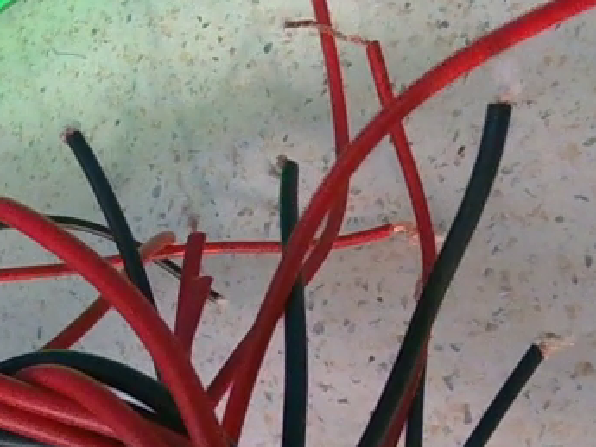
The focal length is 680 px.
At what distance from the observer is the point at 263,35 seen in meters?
0.22

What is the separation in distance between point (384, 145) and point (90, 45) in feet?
0.49

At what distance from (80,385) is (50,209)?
0.22 m

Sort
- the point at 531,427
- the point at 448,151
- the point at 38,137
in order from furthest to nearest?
the point at 38,137 > the point at 448,151 > the point at 531,427

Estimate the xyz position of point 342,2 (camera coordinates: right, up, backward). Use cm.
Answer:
(1.2, 6.2, -20.0)

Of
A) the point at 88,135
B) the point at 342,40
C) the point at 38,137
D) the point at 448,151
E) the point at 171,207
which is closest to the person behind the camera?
the point at 448,151

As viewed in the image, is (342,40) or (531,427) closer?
(531,427)

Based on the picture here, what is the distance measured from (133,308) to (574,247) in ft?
0.35

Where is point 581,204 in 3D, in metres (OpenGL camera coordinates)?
(0.061, 0.004, -0.150)

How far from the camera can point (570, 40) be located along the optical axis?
15.8cm

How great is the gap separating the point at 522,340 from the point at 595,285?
0.02 m

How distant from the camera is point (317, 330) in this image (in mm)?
186

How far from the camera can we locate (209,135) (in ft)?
0.74

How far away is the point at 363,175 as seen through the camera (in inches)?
7.31

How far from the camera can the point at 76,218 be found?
0.27 m

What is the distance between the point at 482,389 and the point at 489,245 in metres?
0.03

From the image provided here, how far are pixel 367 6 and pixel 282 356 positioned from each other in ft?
0.33

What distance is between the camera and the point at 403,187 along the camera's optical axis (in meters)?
0.18

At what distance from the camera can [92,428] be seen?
0.249 ft

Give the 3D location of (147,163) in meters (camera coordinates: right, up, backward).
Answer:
(-0.054, 0.021, -0.243)

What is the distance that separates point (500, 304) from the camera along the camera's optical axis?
0.513 ft

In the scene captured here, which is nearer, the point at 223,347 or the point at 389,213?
the point at 389,213

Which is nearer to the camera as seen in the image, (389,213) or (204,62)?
(389,213)
